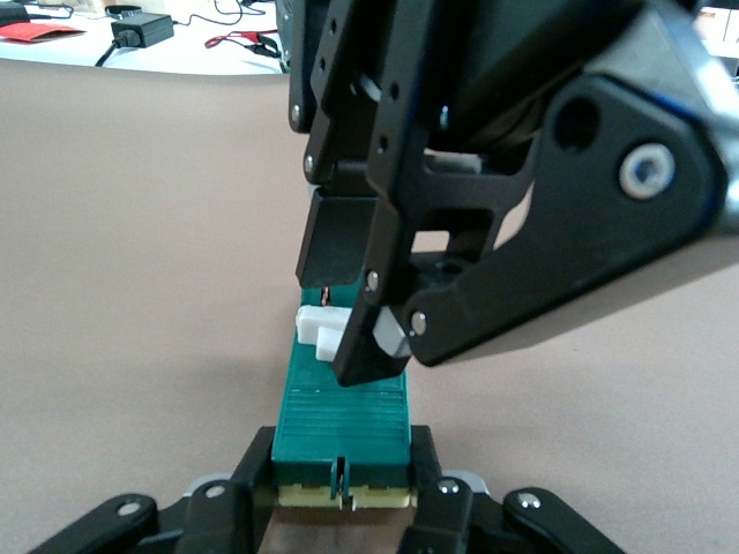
(1) I need to know which is nearer the camera, the block seen at (345, 410) or the spot at (258, 87).
Solution: block seen at (345, 410)
(2) i need the depth for the spot at (438, 451)
Give it in centimetres. Number only.
Solution: 16.8
(3) what depth is the spot at (148, 161) at
Give it in centimetres. Number only.
Solution: 34.4
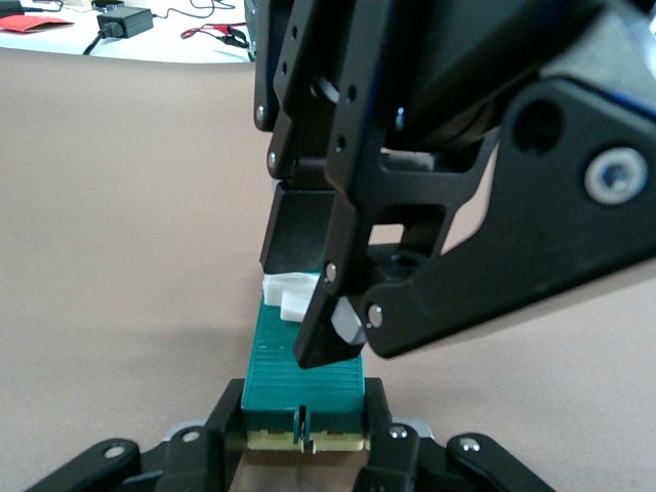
(4) I need to know which is nearer the camera, the block seen at (299, 383) or the spot at (479, 358).
Solution: block seen at (299, 383)
(5) i need the depth for the spot at (291, 461)
Give it in centimetres. Number only.
Solution: 14.5
(6) what depth is the spot at (387, 380) at
Give it in centimetres. Number only.
Solution: 17.6
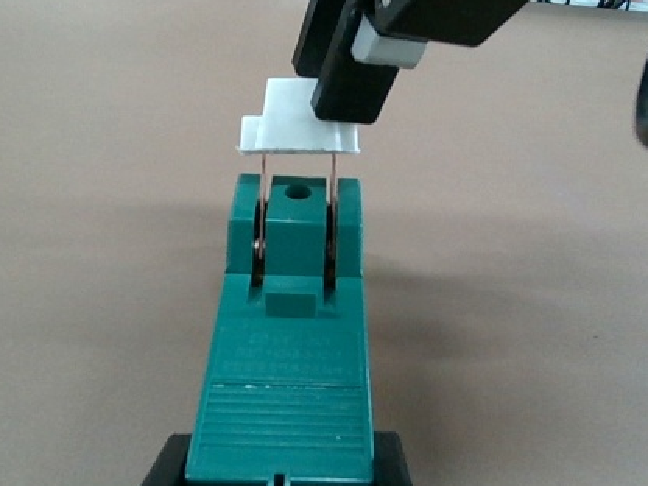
(7) I need to know which is nearer the camera, the switch seen at (287, 373) or the spot at (503, 360).
Solution: switch seen at (287, 373)
(8) i need the depth for the spot at (253, 77)
Give it in centimetres. Number only.
Solution: 36.9
(9) what depth is the spot at (399, 418) at
Give it in centimetres. Number only.
Solution: 18.2
